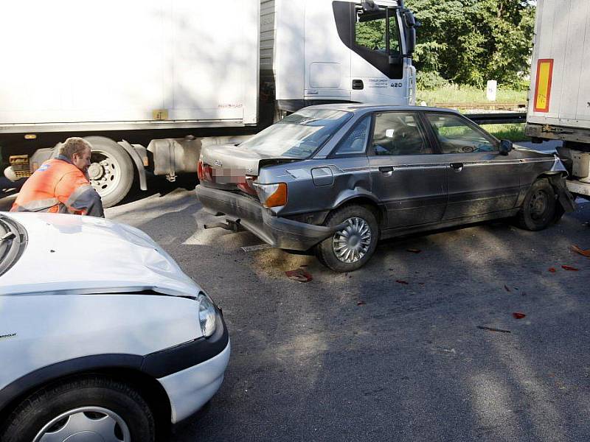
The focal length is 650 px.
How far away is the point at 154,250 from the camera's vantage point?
3.66m

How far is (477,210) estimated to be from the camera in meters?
7.04

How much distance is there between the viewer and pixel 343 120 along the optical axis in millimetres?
6266

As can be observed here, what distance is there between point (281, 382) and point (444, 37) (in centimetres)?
3976

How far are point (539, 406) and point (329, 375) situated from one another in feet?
4.17

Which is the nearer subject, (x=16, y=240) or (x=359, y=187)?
(x=16, y=240)

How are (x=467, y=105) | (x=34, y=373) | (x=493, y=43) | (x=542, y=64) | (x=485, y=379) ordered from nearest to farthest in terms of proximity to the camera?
(x=34, y=373)
(x=485, y=379)
(x=542, y=64)
(x=467, y=105)
(x=493, y=43)

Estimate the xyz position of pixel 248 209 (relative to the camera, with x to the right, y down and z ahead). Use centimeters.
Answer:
(-44, -11, 607)

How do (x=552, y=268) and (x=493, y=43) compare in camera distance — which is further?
(x=493, y=43)

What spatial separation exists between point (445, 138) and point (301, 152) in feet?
5.57

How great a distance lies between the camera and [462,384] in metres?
4.04

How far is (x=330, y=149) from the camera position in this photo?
6020 mm

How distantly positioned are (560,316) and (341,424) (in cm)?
247

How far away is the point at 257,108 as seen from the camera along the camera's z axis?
9.95 m

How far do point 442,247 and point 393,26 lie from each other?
4.92 m

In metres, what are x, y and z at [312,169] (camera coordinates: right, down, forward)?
(0.16, -0.47, 5.82)

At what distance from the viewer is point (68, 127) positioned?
338 inches

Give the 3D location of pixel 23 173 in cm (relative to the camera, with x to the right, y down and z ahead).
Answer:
(-369, -65, 879)

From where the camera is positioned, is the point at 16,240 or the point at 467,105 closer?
the point at 16,240

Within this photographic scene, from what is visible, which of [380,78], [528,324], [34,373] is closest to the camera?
[34,373]

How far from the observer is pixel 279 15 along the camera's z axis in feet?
32.6

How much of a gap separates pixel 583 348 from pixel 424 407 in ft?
5.02

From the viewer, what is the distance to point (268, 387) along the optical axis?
13.2 ft
